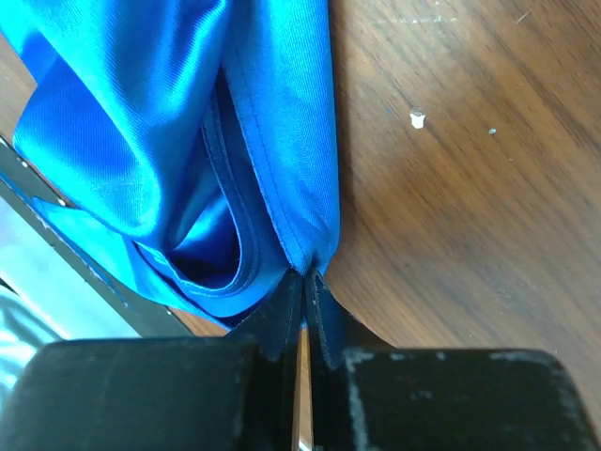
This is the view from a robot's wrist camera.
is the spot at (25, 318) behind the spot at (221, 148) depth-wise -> Yep.
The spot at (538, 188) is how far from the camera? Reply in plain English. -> The z-distance from the camera to the spot at (538, 188) is 103 millimetres.
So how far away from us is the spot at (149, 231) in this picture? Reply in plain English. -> The spot at (149, 231) appears at a camera distance of 115 millimetres.
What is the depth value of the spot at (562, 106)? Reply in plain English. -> The photo places the spot at (562, 106) at a depth of 89 millimetres.
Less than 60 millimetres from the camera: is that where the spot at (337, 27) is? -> Nope.
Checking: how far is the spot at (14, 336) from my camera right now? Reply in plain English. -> The distance from the camera to the spot at (14, 336) comes out to 1107 millimetres.
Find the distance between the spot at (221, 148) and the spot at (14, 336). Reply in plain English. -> The vector from the spot at (221, 148) to the spot at (14, 336) has a length of 1353 millimetres.
